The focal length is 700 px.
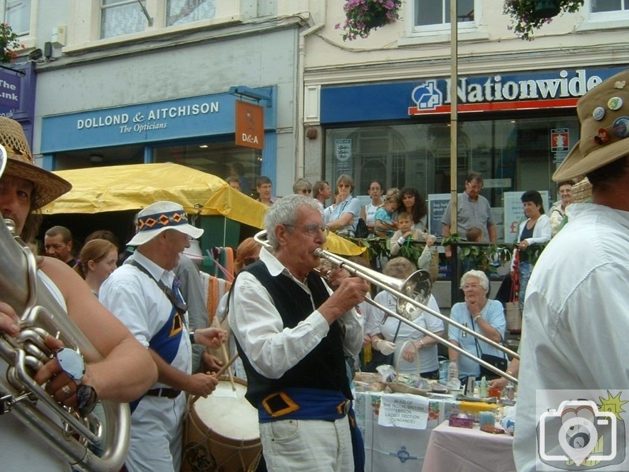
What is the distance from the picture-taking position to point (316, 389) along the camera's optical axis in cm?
319

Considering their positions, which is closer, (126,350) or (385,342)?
(126,350)

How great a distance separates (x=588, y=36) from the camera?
11.0 metres

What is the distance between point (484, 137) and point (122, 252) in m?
6.05

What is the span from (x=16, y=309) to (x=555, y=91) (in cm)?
1056

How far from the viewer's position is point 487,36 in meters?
11.4

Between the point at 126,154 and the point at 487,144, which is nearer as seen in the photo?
the point at 487,144

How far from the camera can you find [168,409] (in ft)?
12.4

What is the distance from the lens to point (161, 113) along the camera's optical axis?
13679 mm

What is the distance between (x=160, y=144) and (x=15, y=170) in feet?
39.6

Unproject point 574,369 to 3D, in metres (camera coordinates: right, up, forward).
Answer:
(0.64, -0.33, 1.73)

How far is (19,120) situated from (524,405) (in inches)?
618

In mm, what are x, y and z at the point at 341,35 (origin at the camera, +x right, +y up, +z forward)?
(469, 3480, 12225)

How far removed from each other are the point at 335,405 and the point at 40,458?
1653 mm

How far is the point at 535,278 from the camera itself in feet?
6.00

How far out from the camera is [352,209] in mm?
9859

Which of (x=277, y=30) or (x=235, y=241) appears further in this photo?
(x=277, y=30)

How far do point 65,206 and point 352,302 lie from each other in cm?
637

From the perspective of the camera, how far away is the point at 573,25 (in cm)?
1103

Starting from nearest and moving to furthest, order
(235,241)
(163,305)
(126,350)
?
1. (126,350)
2. (163,305)
3. (235,241)

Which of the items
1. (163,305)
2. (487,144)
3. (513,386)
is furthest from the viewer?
(487,144)

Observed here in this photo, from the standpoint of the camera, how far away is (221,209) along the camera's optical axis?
8.12 meters

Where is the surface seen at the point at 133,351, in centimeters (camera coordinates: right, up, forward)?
(-54, -34, 209)
